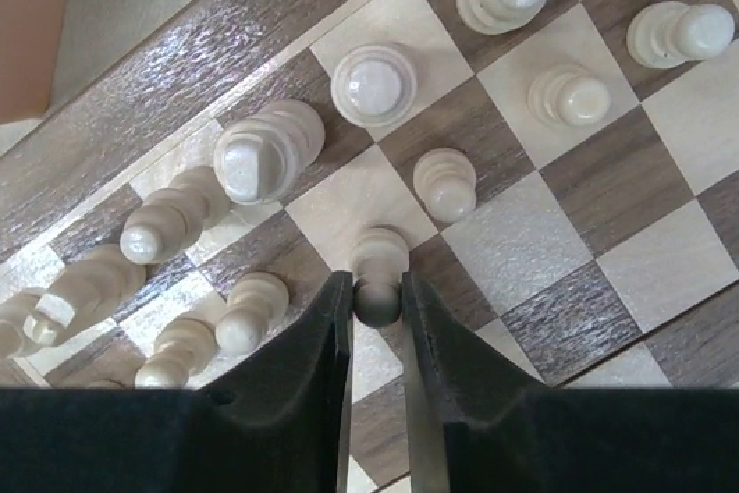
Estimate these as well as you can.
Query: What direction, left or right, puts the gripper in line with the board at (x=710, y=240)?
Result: Right, judging by the image.
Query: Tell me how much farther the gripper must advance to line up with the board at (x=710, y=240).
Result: Roughly 0.016 m.
